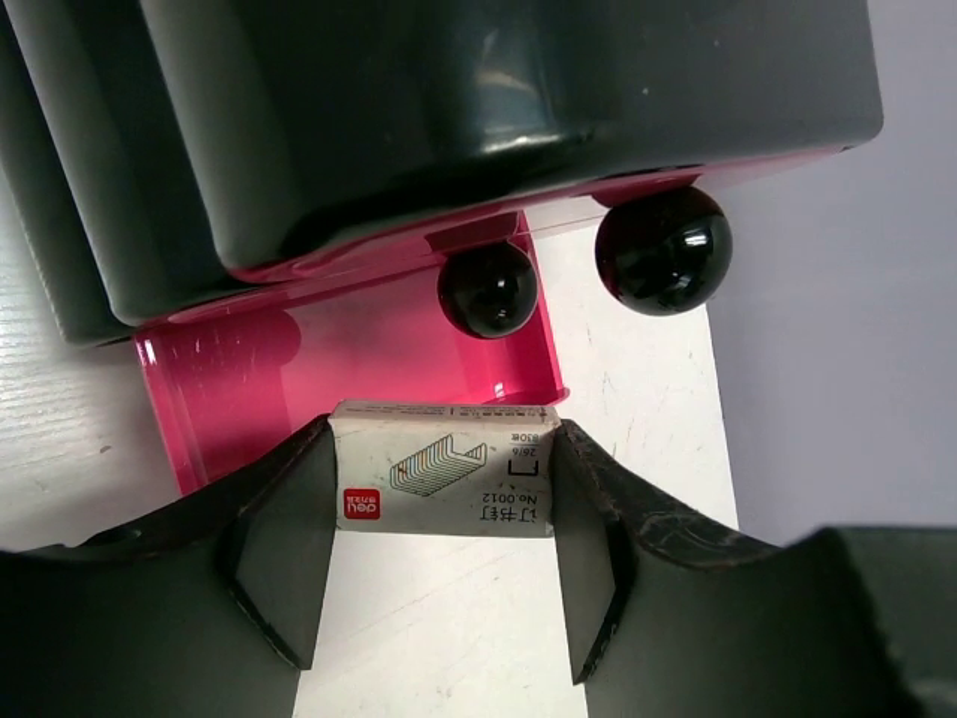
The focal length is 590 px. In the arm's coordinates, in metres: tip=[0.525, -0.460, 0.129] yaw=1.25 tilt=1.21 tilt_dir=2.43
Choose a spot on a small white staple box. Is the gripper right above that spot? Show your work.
Small white staple box: pixel (423, 470)
Spot straight below the gripper: (446, 430)
Offset right in the image ~ -0.015 m
Offset up in the image ~ -0.009 m
Image right, in the arm's axes = (cos(yaw), sin(yaw)) = (cos(1.25), sin(1.25)) = (0.315, 0.949)
Image up, in the arm's axes = (-sin(yaw), cos(yaw)) = (-0.949, 0.315)
Move = offset right * image right + offset up * image up = -0.015 * (0.315, 0.949) + (-0.009) * (-0.949, 0.315) = (0.004, -0.017) m
Goal = tip + move = (0.525, -0.460) + (0.004, -0.017) = (0.529, -0.477) m
Length of the move = sqrt(0.004**2 + (-0.017)**2) = 0.017 m
Lined up (within 0.02 m)? 0.017 < 0.02, so yes
